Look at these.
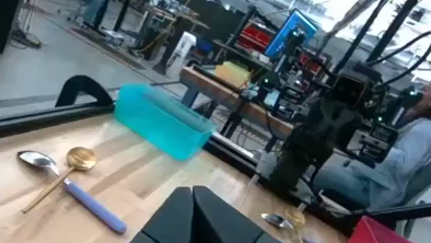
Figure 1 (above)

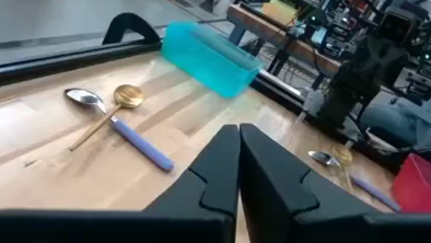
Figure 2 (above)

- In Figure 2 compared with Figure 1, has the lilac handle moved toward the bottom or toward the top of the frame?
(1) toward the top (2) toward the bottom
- 1
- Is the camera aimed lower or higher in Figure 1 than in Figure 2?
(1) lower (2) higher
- 2
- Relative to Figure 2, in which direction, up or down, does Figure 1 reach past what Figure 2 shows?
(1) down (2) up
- 2
